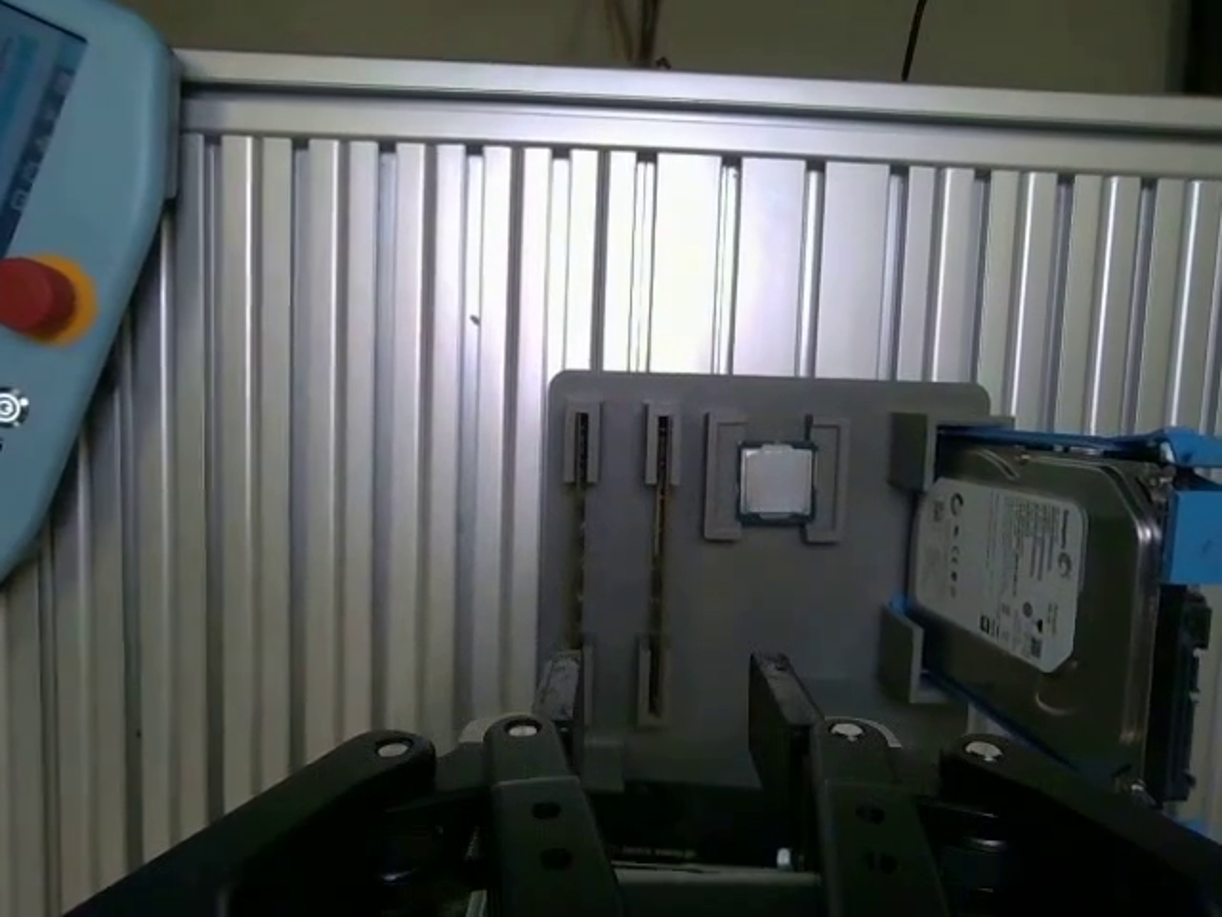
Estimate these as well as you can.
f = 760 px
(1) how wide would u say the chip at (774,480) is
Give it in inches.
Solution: ~1.3 in
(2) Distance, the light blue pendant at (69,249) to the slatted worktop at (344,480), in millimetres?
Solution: ~147 mm
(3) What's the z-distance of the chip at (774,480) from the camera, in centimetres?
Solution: ~34.0 cm
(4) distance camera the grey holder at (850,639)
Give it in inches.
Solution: ~14.1 in
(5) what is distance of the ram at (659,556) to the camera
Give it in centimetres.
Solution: ~35.0 cm
